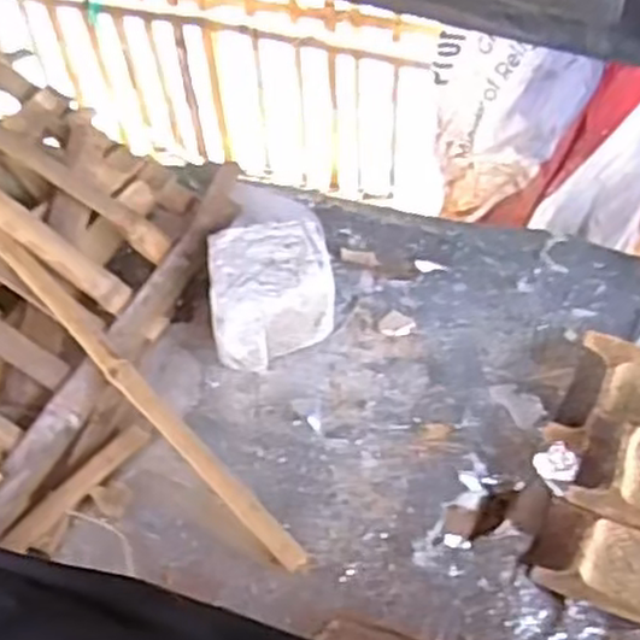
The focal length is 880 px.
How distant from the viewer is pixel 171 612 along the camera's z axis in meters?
0.582

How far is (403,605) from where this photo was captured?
0.676m

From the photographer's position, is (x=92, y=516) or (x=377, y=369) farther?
(x=377, y=369)

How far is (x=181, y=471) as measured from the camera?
758mm

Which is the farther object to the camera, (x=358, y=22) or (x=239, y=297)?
(x=358, y=22)

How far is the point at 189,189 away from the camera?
100.0 cm

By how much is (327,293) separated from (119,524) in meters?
0.273

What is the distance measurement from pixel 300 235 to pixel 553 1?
0.600 m

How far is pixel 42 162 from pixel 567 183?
2.737 feet

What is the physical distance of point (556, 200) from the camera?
4.633 ft

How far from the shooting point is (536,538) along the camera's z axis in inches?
28.02

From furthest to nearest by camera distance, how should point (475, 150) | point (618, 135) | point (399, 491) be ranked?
point (475, 150) → point (618, 135) → point (399, 491)

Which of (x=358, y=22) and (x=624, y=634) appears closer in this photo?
(x=624, y=634)

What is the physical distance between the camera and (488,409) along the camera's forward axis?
0.796 meters

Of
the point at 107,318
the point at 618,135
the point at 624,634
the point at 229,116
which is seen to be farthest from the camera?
the point at 229,116

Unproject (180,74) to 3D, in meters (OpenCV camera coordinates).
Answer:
(-0.302, -0.532, 1.879)

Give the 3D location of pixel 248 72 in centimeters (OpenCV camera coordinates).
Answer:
(-14.7, -51.3, 180.9)

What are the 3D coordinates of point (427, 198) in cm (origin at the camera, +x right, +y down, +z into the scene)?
(22.2, -25.3, 184.1)

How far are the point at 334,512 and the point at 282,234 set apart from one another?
27.3 cm

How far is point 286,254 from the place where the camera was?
2.728 ft

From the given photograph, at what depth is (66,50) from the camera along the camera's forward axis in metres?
1.976

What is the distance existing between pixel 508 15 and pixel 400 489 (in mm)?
810

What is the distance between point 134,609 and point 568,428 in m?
0.382
